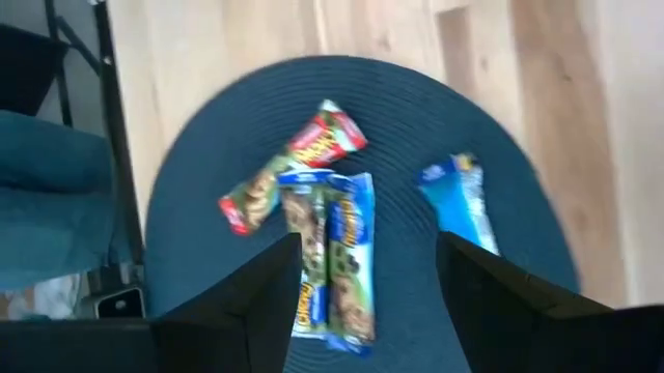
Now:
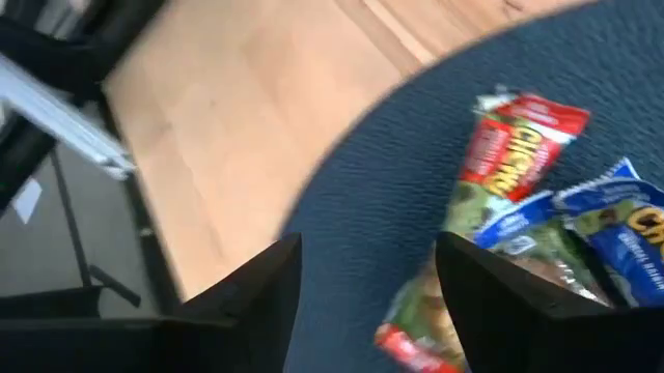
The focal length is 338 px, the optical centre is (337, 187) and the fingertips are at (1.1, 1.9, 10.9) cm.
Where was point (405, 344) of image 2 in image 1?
[231, 209]
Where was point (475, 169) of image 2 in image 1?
[296, 142]
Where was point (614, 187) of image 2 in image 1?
[348, 184]
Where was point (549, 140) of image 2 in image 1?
[339, 145]
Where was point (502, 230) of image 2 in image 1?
[298, 178]
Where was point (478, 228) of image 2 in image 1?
[282, 172]
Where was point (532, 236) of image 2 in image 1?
[311, 188]
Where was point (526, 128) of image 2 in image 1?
[333, 133]
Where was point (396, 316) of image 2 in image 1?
[233, 195]
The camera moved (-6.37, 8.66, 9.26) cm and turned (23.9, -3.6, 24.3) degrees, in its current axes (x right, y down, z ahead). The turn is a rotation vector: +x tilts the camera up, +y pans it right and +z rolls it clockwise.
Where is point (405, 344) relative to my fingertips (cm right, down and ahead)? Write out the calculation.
Same point in image 1: (231, 209)
Lens distortion: small
Without the rotation = (231, 209) rotated by (-23.9, 3.6, -24.3) degrees = (293, 403)
Shift in x = 293 - 405 = -112 px
Pixels from centre = 293 - 337 = -44 px
Depth = (focal length * move right - pixels from centre * move ahead) / shift = (338 * (-6.37) - (-44) * 9.26) / (-112) = (-2153.06 - (-407.44)) / (-112) = -1745.62 / (-112) = 15.6 cm
Right of the camera = (x - centre x) * depth / focal length = (405 - 337) * 15.6 / 338 = 3.1 cm
Down from the camera = (y - centre y) * depth / focal length = (344 - 187) * 15.6 / 338 = 7.2 cm
From the fingertips = (right, down, depth) - fingertips = (3.1, 7.2, 15.6) - (1.1, 1.9, 10.9) = (2.0, 5.3, 4.7) cm
Would the fingertips close on that exact spot? no
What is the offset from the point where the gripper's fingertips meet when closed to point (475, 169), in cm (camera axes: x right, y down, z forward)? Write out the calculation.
Same point in image 1: (296, 142)
Lens distortion: small
Without the rotation = (296, 142) rotated by (-23.9, 3.6, -24.3) degrees = (331, 299)
Shift in x = 331 - 475 = -144 px
Pixels from centre = 331 - 337 = -6 px
Depth = (focal length * move right - pixels from centre * move ahead) / shift = (338 * (-6.37) - (-6) * 9.26) / (-144) = (-2153.06 - (-55.56)) / (-144) = -2097.5 / (-144) = 14.6 cm
Right of the camera = (x - centre x) * depth / focal length = (475 - 337) * 14.6 / 338 = 6.0 cm
Down from the camera = (y - centre y) * depth / focal length = (169 - 187) * 14.6 / 338 = -0.8 cm
From the fingertips = (right, down, depth) - fingertips = (6.0, -0.8, 14.6) - (1.1, 1.9, 10.9) = (4.9, -2.7, 3.7) cm
Would the fingertips close on that exact spot? no
